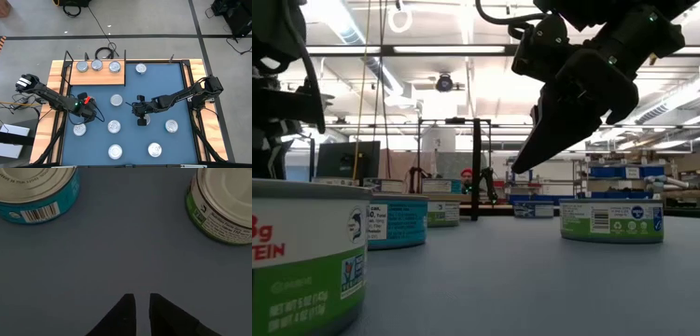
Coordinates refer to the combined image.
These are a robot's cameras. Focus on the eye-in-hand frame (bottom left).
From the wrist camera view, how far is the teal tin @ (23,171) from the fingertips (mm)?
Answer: 140 millimeters
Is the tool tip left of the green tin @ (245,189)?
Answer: yes
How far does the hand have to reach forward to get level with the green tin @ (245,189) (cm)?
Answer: 9.6 centimeters
